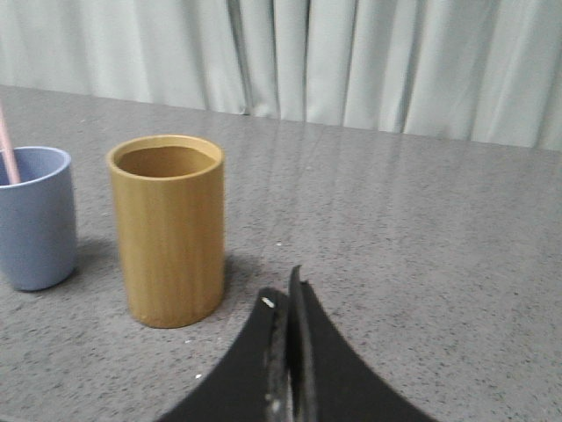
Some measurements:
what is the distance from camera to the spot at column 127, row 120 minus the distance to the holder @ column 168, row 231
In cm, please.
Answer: 47.1 cm
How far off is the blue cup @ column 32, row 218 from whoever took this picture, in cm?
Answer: 33.3 cm
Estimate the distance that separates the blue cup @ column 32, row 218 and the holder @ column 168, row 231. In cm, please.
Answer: 11.6 cm
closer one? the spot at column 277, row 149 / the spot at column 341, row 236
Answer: the spot at column 341, row 236
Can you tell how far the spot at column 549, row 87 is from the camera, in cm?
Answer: 68.2 cm
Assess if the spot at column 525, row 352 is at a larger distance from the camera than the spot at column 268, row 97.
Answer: no
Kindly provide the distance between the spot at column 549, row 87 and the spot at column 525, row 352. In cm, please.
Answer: 51.4 cm
